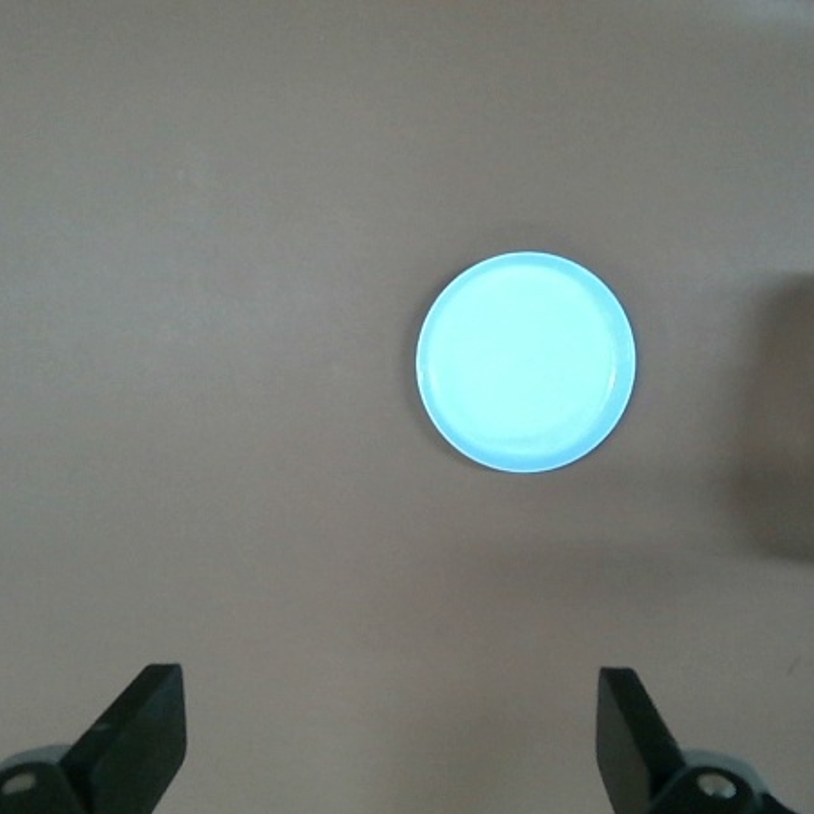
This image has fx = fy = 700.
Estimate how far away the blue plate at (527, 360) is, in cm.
59.5
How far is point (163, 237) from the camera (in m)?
0.597
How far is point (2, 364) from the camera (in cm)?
60.6
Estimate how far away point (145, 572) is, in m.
0.627
